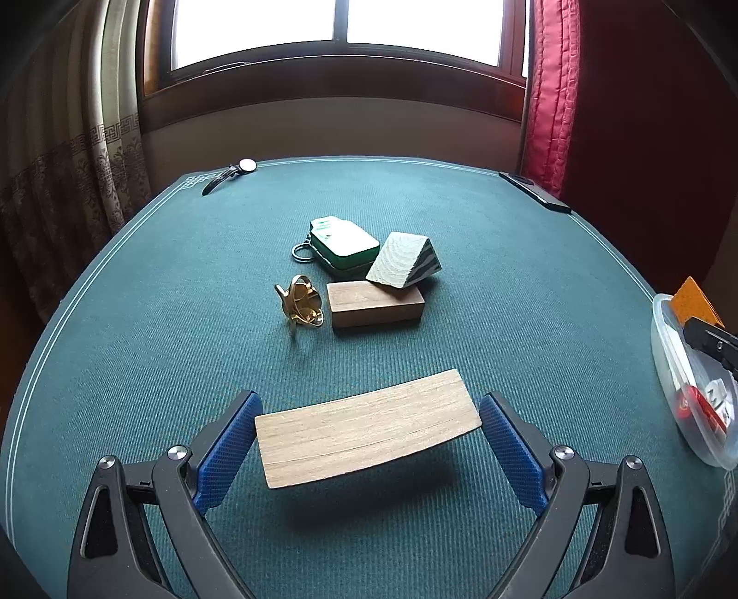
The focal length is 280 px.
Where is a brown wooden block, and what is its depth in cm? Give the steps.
Location: (374, 304)
Opposite edges: (329, 307), (423, 297)
Size in the image = √((423 - 329)² + (307 - 297)²) = 95 px
Physical size ≈ 6.0 cm
Distance = focal length · physical size / size in the image = 280 · 6.0 / 95 = 17.7 cm
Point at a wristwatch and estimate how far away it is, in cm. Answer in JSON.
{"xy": [240, 171], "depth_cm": 40.0}
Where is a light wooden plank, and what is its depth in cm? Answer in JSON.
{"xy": [365, 431], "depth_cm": 9.9}
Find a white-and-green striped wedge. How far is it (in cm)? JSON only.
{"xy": [401, 263], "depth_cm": 18.2}
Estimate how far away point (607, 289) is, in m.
0.240
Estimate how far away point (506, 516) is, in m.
0.098
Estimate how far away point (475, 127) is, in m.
0.587
